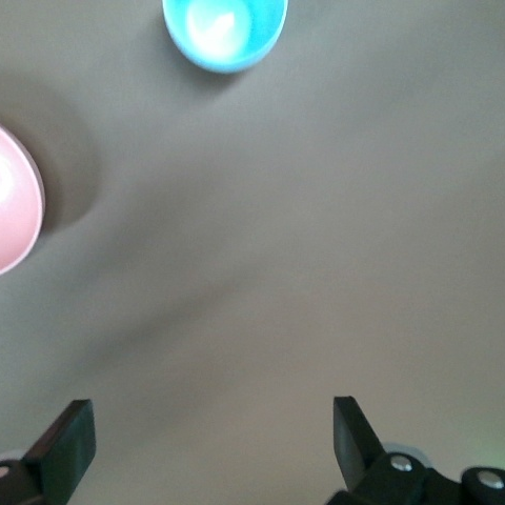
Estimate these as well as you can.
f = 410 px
In the hand cam, gripper up or down to aim squarely at the blue bowl at (224, 36)?
up
Guess how far the blue bowl at (224, 36) is from the lens.
319 millimeters
